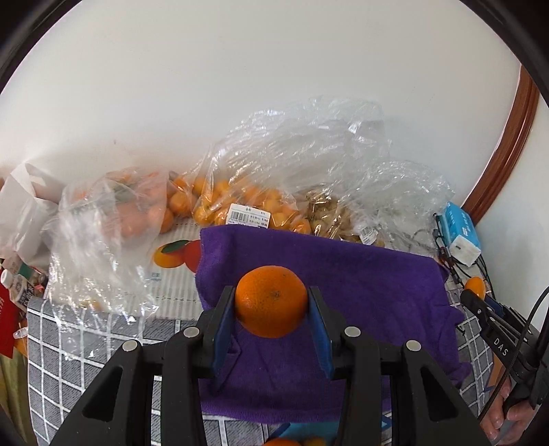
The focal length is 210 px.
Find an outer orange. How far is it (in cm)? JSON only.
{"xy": [271, 302], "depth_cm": 10.1}
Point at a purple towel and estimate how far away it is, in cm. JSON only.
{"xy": [389, 293], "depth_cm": 25.6}
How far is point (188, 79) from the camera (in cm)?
21.6
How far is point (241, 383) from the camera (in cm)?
16.5
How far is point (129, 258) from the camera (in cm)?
19.5
